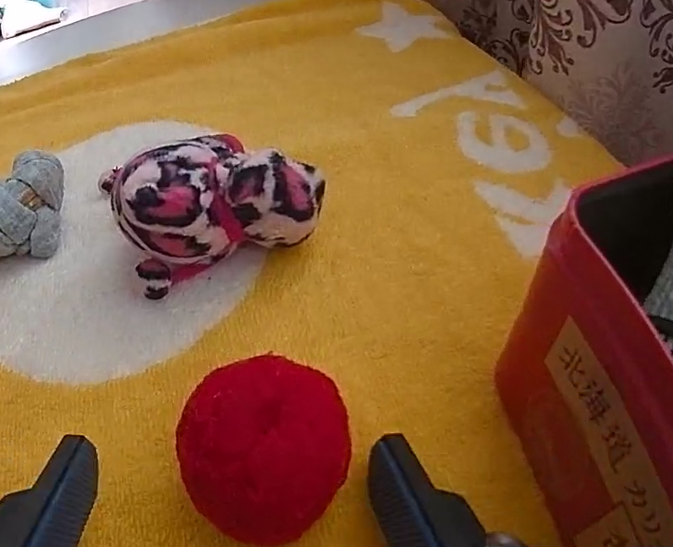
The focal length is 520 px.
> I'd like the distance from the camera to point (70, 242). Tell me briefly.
It's roughly 0.19 m from the lens.
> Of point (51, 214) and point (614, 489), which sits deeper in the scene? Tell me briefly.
It's point (51, 214).
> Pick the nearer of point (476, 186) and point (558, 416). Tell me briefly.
Point (558, 416) is nearer the lens.
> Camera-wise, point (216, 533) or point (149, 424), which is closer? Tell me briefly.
Point (216, 533), I think.
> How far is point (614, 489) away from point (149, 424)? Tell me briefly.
I get 0.12 m.
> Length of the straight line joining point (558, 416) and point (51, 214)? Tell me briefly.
Straight line: 0.18 m.
